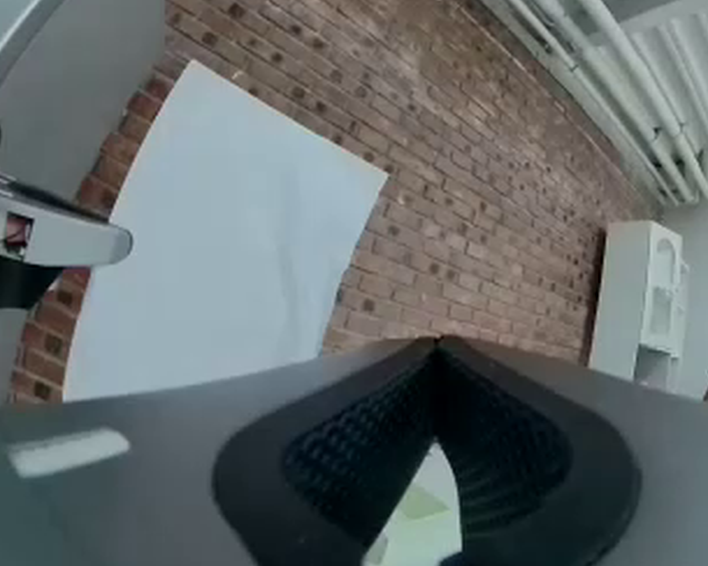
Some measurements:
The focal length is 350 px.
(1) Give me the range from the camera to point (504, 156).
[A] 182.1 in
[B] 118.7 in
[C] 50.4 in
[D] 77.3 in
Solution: C
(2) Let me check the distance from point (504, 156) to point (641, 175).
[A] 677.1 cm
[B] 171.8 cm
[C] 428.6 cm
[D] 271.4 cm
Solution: B
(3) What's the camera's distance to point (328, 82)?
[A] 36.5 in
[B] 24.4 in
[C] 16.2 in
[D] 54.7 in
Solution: A
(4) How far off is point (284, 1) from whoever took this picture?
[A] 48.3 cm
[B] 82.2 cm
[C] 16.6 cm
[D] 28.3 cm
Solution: B
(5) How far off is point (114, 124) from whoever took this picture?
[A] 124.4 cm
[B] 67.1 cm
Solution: B
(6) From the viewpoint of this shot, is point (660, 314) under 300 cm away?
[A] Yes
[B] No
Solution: A
